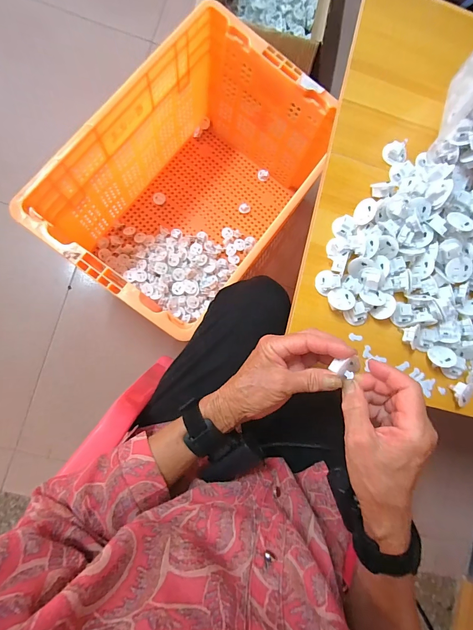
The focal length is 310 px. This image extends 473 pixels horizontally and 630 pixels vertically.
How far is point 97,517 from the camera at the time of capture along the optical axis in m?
0.294

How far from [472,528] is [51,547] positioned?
119.6 cm

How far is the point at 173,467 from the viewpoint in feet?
1.051

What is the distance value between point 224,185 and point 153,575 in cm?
89.9

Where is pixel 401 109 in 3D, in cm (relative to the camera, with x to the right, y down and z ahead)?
(23.1, -28.7, 44.4)

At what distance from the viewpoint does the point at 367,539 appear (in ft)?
0.921

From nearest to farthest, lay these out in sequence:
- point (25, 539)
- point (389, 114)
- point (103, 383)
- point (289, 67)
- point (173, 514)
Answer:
1. point (25, 539)
2. point (173, 514)
3. point (389, 114)
4. point (289, 67)
5. point (103, 383)

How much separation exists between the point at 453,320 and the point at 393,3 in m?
0.457

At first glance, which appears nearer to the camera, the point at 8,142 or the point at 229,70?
the point at 229,70

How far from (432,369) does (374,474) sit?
21.4 cm

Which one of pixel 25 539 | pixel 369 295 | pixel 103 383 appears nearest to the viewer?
pixel 25 539

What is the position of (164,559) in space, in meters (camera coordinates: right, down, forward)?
(-0.055, 0.187, 0.237)

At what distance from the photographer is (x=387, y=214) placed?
1.322 feet

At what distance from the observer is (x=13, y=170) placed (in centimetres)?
91.3

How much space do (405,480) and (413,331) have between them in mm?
193

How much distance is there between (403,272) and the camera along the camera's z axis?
0.396 m

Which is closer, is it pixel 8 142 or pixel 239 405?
pixel 239 405

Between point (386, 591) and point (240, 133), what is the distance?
0.949 m

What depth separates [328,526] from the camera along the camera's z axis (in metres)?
0.413

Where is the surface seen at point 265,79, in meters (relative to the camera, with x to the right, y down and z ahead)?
(0.062, -0.506, 0.687)

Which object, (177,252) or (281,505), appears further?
(177,252)

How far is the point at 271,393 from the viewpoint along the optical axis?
30.9cm

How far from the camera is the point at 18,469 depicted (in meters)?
0.787
